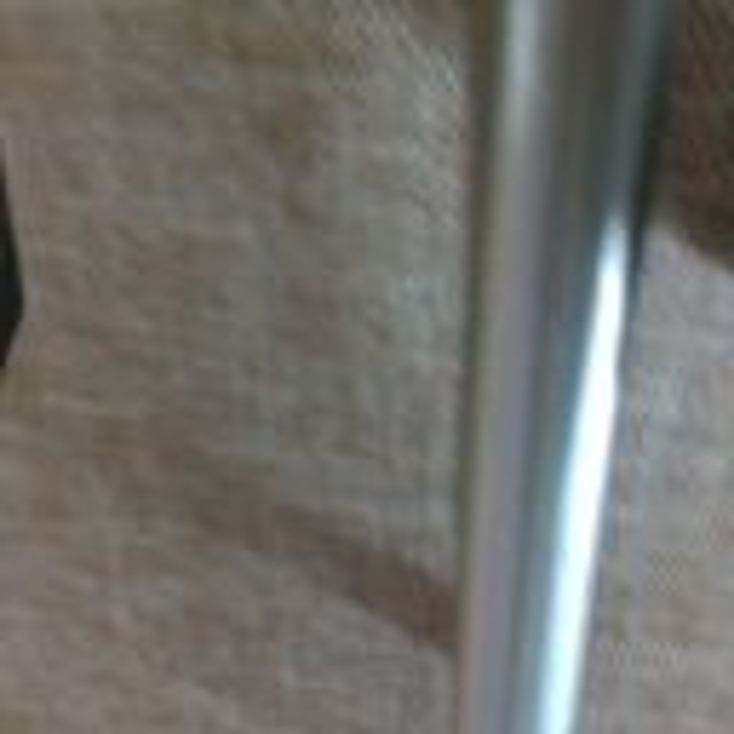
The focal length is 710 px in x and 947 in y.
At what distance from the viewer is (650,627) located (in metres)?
0.102

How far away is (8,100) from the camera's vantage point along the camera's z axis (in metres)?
0.082

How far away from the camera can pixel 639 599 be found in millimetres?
100

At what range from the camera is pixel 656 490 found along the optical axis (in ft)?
0.300

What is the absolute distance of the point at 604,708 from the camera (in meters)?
0.110

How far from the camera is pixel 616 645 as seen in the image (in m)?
0.104

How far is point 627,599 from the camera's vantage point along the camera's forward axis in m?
0.100
